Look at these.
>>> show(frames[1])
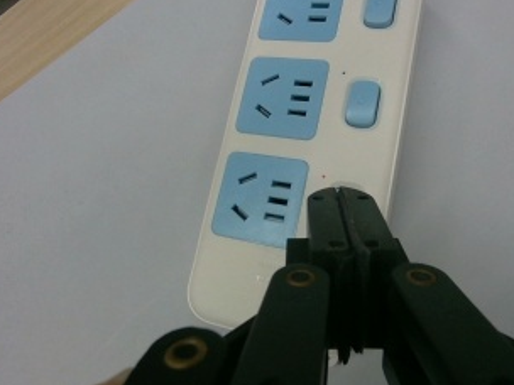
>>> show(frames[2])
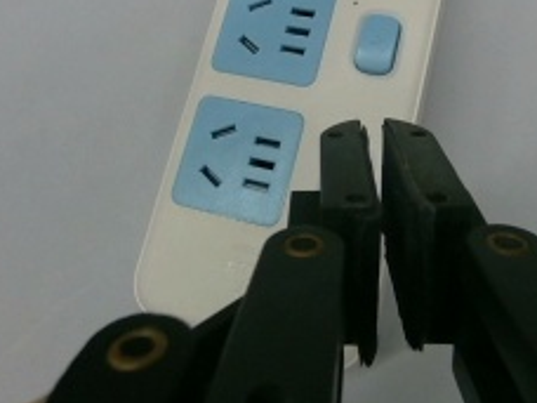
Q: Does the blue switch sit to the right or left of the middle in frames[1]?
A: Right
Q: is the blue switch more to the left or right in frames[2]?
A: Right
